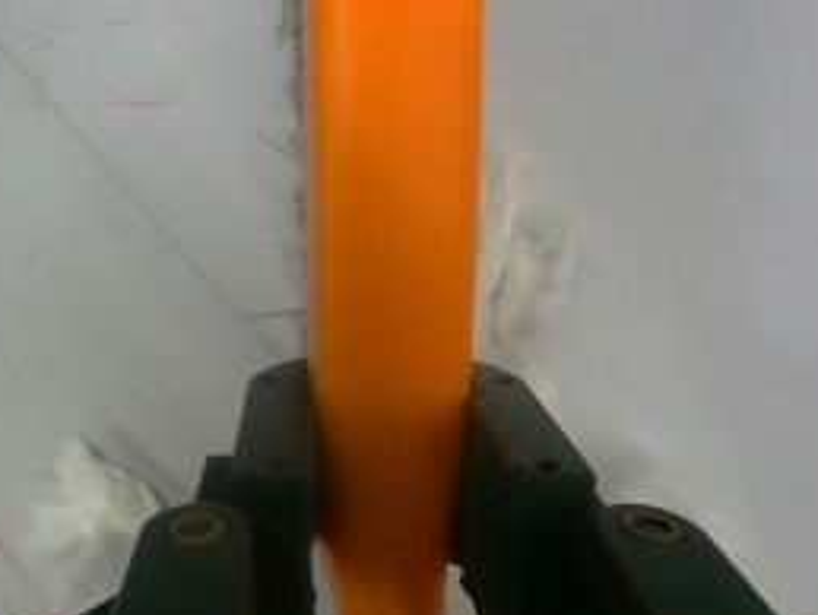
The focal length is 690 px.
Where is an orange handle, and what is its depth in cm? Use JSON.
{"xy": [391, 49], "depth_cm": 8.3}
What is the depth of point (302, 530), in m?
0.078
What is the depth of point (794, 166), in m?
0.135
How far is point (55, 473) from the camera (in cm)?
18.0
